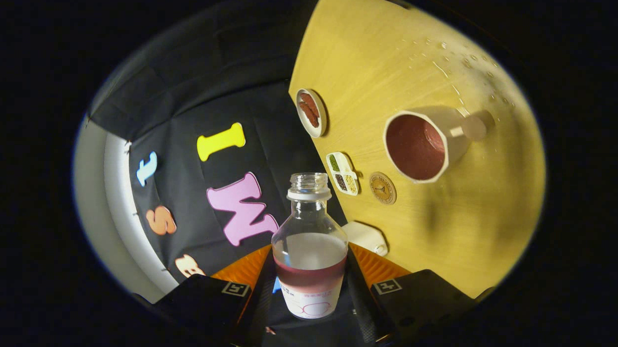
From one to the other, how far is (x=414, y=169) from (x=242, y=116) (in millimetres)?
878

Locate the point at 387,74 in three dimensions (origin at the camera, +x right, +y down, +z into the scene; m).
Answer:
(0.146, -0.220, 0.225)

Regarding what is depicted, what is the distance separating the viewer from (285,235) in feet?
0.36

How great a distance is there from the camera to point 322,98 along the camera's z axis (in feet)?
1.60

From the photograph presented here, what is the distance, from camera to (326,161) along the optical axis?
2.253 feet

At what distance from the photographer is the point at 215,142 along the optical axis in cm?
74.6

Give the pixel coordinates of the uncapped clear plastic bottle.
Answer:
[309, 242]

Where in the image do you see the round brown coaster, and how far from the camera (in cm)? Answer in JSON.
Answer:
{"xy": [383, 188], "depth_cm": 37.8}

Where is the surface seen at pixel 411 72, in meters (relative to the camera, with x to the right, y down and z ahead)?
(0.164, -0.191, 0.171)

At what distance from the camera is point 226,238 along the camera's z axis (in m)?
0.66

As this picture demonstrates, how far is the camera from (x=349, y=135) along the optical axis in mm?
451

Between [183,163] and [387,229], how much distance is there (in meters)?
1.00

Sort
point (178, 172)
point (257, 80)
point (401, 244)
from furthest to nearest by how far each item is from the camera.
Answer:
1. point (257, 80)
2. point (178, 172)
3. point (401, 244)

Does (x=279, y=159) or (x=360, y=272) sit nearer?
(x=360, y=272)

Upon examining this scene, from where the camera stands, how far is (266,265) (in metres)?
0.10

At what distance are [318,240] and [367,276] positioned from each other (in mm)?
46

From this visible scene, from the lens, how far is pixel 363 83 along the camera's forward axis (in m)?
0.30

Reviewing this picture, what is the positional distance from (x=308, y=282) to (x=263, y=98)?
98.3 cm

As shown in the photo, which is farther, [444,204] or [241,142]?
[241,142]
